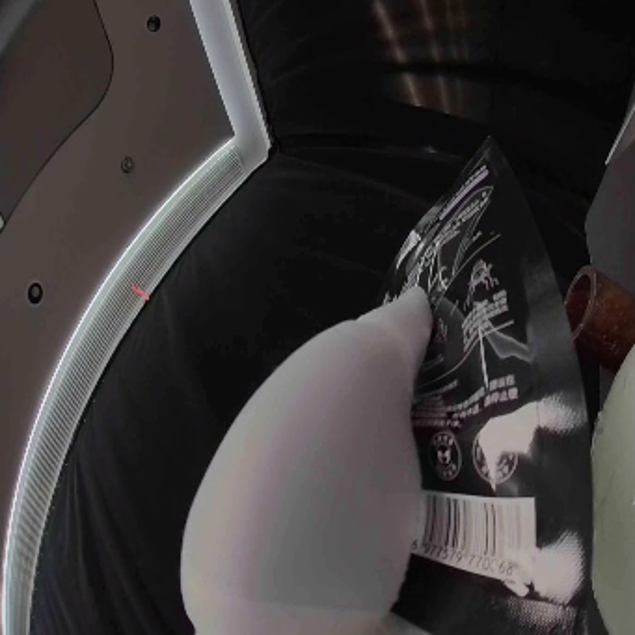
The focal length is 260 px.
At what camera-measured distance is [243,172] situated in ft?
4.325

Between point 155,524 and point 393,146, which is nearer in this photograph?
point 155,524

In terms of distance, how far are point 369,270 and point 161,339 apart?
83.9 cm

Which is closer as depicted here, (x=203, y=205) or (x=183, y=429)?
(x=183, y=429)

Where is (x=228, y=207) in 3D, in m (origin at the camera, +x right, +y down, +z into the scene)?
(-0.467, -0.458, 1.257)

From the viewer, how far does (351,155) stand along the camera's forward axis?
1105mm

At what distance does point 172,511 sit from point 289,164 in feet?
4.279

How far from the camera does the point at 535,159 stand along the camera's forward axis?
655 mm

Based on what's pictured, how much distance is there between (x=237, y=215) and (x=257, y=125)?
42.4 cm

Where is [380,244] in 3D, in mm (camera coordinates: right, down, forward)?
(210, -202, 836)

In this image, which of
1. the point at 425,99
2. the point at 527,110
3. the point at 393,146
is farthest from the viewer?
the point at 393,146

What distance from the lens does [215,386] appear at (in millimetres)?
761

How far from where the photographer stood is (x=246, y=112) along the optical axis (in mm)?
1156

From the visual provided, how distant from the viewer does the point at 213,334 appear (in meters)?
0.867

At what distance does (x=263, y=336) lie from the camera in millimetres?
798

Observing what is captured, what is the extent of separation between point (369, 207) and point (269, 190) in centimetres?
53.8

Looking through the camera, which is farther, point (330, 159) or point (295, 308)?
point (330, 159)

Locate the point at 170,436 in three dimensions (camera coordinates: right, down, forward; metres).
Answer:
(-0.491, 0.291, 0.723)

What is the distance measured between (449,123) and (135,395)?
147.7 centimetres

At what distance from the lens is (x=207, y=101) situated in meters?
1.023

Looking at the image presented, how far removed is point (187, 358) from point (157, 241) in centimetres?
57.6

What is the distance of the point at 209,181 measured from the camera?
1.210 meters

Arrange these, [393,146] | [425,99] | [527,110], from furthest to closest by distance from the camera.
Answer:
[393,146], [425,99], [527,110]
